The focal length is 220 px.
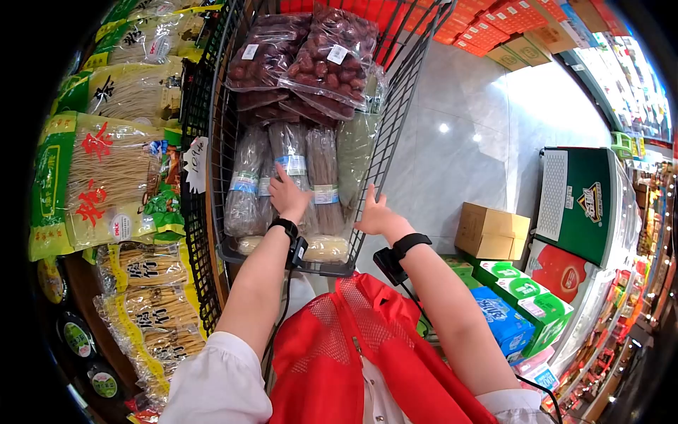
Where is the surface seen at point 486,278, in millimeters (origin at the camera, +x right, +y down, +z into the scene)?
(745, 299, 1096)

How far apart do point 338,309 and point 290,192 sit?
283 mm

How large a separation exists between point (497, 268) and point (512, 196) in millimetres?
669

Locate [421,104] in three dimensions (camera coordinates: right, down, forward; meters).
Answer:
(0.387, -0.761, 1.150)

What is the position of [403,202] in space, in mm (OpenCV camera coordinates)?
(262, -149, 1258)

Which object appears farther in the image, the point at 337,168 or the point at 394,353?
the point at 337,168

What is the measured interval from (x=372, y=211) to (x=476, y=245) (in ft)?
3.293

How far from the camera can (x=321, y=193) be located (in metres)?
0.570

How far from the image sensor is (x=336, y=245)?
58.3cm

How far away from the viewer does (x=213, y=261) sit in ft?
1.643

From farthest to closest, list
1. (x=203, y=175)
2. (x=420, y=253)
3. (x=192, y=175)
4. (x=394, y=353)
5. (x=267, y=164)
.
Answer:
1. (x=267, y=164)
2. (x=203, y=175)
3. (x=192, y=175)
4. (x=420, y=253)
5. (x=394, y=353)

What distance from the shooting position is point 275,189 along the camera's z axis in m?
0.491

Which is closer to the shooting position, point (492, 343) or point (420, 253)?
point (492, 343)

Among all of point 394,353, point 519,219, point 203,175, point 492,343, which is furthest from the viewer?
point 519,219

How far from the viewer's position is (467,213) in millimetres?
1318

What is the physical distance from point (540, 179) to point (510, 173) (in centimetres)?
42.1

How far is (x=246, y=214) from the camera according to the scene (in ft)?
1.546

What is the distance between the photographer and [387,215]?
0.389m

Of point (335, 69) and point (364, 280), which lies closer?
point (335, 69)

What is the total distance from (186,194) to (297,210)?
0.862 feet

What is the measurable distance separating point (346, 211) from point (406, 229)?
30.3cm

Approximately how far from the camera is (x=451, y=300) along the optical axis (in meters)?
0.248

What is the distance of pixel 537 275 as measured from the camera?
1.408m
